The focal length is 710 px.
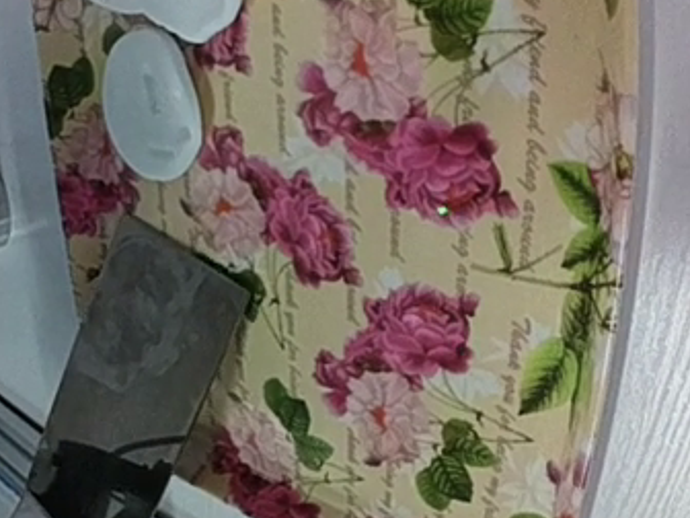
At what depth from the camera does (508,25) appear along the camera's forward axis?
0.509 feet

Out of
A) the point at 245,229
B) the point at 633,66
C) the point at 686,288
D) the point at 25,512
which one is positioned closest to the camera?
the point at 633,66

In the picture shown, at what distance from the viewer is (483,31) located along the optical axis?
0.522 ft

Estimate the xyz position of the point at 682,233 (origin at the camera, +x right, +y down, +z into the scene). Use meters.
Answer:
(0.077, -0.006, 0.149)

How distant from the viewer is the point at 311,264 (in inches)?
8.40

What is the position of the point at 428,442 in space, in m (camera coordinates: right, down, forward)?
(0.026, 0.055, 0.209)

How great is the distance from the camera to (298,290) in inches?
8.65

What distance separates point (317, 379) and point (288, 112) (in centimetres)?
8.6

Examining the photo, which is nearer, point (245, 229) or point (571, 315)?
point (571, 315)

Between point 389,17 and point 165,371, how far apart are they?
153 millimetres

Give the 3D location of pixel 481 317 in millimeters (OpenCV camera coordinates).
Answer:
(36, 15, 185)

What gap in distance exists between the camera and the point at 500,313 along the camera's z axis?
0.181 m

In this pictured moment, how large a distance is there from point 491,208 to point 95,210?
168 mm

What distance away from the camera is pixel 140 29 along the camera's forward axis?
21.9 centimetres

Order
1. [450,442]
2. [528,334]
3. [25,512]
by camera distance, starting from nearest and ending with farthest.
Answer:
[528,334]
[450,442]
[25,512]

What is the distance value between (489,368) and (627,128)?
78 mm

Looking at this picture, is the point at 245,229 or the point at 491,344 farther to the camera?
the point at 245,229

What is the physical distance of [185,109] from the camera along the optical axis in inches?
8.47

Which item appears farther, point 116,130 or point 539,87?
point 116,130

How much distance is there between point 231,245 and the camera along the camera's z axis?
23.2cm

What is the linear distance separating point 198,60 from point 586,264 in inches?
5.18

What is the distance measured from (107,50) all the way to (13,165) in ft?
0.359

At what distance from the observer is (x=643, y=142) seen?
149 millimetres
